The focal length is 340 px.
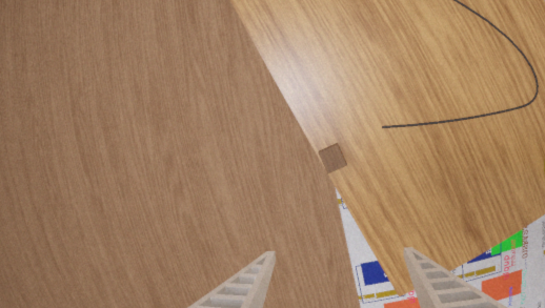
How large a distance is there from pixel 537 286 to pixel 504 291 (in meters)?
0.07

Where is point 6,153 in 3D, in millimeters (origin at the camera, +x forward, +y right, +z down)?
(1753, -1770, -9)

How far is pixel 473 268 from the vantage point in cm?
46.2

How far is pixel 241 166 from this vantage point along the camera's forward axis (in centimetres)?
139.7

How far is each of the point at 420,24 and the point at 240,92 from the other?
98.7 cm

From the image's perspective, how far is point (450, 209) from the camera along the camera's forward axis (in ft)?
1.49

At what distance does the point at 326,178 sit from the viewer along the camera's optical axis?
1328mm

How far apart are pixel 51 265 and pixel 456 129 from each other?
2340 millimetres

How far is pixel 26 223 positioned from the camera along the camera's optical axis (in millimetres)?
1804

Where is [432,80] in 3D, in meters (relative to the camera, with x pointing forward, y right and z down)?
(0.433, 0.224, -0.107)

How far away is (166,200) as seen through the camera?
4.936ft

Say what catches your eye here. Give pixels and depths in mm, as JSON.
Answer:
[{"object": "block", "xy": [333, 158], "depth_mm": 464}]

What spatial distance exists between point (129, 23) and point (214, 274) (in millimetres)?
1241

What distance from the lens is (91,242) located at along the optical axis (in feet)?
5.48

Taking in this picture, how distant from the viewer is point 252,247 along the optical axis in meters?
1.45
